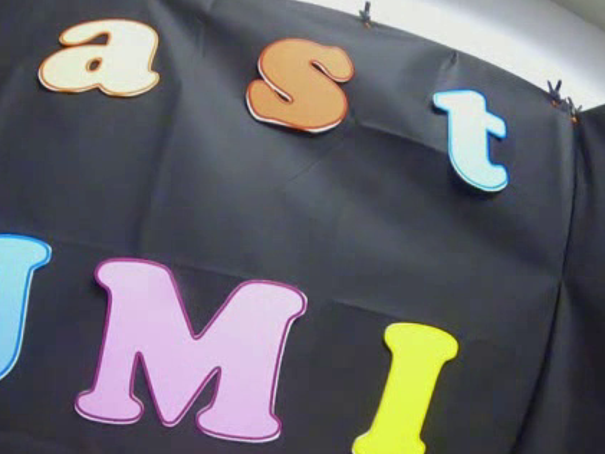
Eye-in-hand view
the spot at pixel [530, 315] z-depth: 40in.
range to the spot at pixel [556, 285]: 41in.
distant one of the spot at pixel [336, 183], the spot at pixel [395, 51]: The spot at pixel [395, 51].
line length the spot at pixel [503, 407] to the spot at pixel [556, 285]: 14in.
